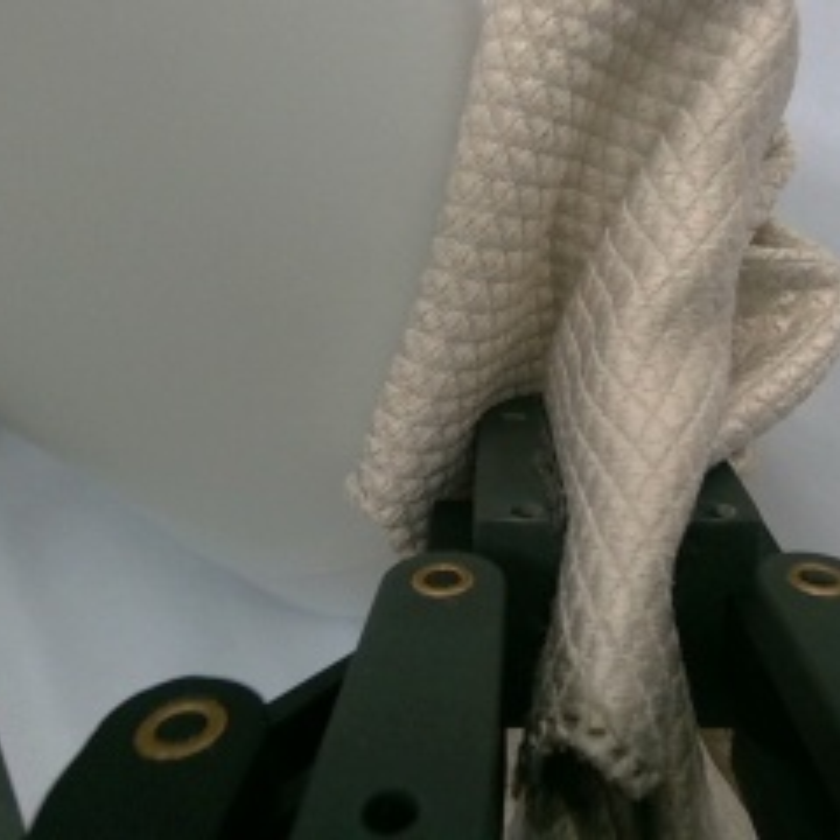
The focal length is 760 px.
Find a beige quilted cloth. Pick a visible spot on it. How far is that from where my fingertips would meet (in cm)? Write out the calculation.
Where the fingertips would meet: pixel (583, 463), depth ≈ 11.2 cm
Beige quilted cloth: pixel (642, 351), depth ≈ 8.2 cm
Forward = object depth − fingertip depth = 8.2 − 11.2 = -3.0 cm
Right of the fingertips ≈ 0.4 cm
Down from the fingertips ≈ -1.4 cm
Total distance = √(forward² + right² + down²) = √((-3.0)² + 0.4² + (-1.4)²) = 3.3 cm
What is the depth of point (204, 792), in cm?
5.1
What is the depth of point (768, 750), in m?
0.068
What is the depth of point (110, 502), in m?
0.172
